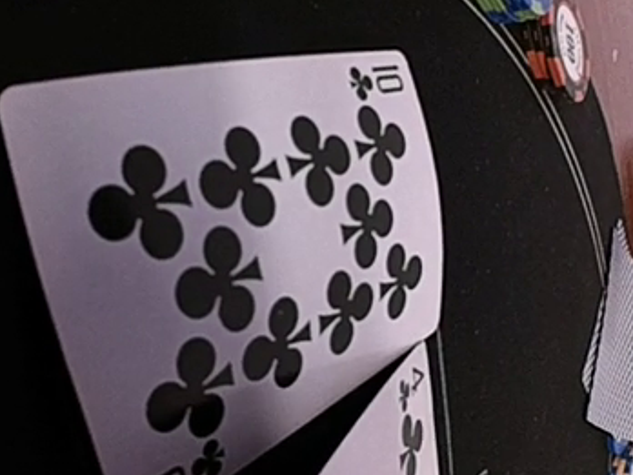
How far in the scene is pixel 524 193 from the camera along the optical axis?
0.576 ft

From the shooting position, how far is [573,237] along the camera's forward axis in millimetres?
209

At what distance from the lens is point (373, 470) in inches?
4.34

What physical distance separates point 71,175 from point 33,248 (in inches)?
0.40

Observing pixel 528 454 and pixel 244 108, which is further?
pixel 528 454

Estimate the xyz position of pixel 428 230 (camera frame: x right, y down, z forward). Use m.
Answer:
(0.023, -0.001, 0.127)

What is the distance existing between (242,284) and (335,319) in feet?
0.073

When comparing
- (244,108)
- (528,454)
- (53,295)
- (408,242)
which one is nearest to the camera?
(53,295)

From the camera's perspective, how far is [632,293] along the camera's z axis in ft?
0.879

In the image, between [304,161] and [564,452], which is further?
[564,452]

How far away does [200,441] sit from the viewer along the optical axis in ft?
0.278

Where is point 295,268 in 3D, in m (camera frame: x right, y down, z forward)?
(-0.003, 0.005, 0.098)

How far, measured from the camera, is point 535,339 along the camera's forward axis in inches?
7.12

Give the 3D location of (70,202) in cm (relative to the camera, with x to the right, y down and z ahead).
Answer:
(-3.0, -0.4, 7.1)

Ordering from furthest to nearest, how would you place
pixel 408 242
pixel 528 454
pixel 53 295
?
1. pixel 528 454
2. pixel 408 242
3. pixel 53 295

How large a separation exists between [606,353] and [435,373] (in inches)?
5.74

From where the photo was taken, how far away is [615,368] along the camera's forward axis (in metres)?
0.248

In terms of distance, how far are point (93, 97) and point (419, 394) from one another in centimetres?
9.0

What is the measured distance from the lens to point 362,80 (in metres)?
0.114

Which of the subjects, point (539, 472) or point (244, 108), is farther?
point (539, 472)

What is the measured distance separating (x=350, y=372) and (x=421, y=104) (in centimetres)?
6.0

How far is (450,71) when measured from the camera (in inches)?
5.61

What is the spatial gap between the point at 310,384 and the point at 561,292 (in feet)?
0.420
